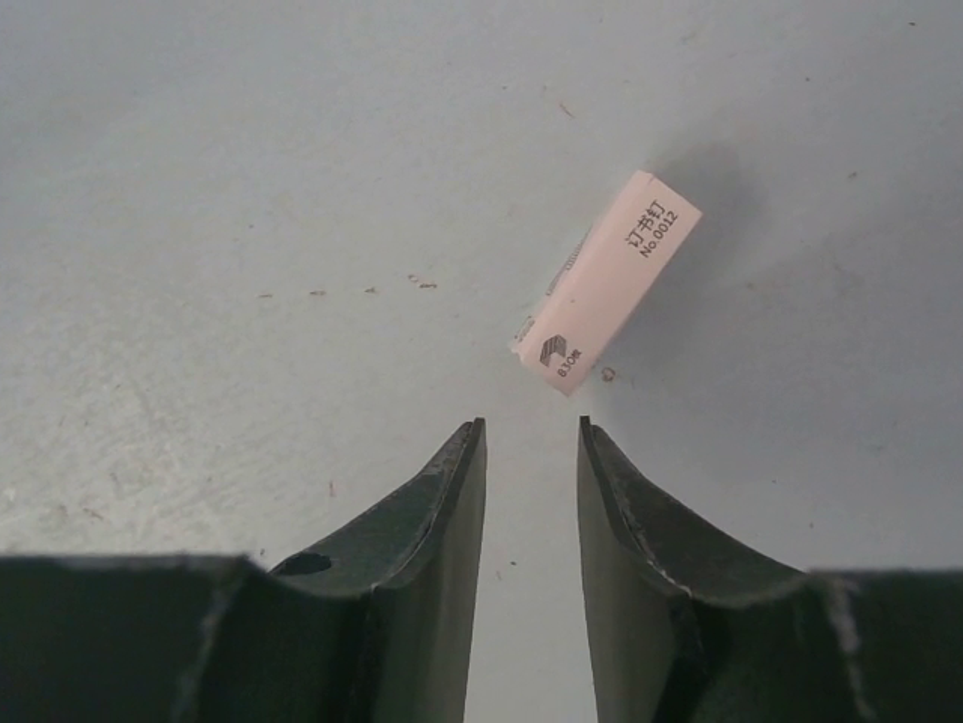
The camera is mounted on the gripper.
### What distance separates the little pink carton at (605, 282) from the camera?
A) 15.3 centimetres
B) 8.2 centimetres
A

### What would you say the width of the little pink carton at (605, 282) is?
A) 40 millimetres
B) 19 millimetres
B

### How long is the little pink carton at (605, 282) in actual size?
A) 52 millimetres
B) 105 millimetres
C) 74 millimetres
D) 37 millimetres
A

